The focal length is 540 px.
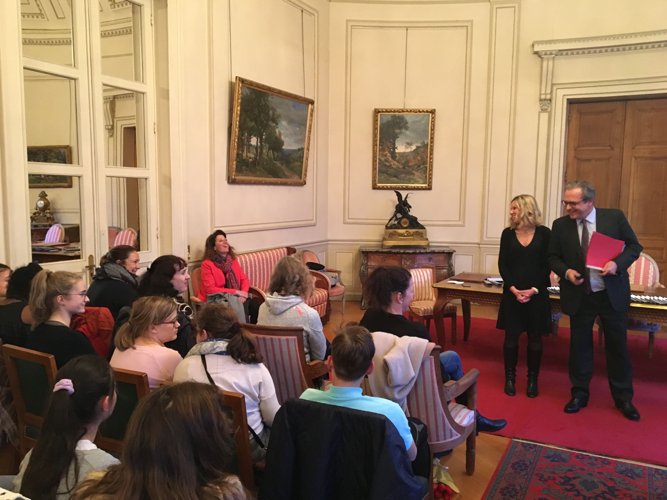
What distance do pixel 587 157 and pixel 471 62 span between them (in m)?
2.04

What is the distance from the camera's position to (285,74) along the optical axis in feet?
22.5

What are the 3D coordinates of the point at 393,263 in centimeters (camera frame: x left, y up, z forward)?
(-83, -19, 744)

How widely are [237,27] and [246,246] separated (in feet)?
8.04

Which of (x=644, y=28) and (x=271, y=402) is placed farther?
(x=644, y=28)

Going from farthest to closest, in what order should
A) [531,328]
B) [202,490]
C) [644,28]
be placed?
[644,28] > [531,328] > [202,490]

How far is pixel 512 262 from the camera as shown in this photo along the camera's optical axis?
414 cm

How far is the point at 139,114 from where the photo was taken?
507 centimetres

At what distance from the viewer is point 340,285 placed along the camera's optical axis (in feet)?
23.0

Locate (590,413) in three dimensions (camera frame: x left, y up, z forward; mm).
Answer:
(-1848, -1172, 3886)

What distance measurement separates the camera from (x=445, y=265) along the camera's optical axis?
7482 mm

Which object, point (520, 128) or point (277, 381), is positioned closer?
point (277, 381)

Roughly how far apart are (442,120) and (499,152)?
3.02 feet

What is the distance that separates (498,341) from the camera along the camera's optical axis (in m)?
5.79

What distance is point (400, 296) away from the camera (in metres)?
2.85

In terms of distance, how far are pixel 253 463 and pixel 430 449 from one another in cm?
85

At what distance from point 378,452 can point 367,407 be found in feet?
0.61

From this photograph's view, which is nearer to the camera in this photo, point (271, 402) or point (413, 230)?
point (271, 402)

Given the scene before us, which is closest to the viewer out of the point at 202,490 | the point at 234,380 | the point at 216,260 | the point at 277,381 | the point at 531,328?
the point at 202,490

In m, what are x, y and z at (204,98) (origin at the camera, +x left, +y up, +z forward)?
(1.34, 1.57, 5.63)

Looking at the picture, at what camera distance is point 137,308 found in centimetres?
257

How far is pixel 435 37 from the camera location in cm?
761

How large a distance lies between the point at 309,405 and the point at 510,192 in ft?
20.8
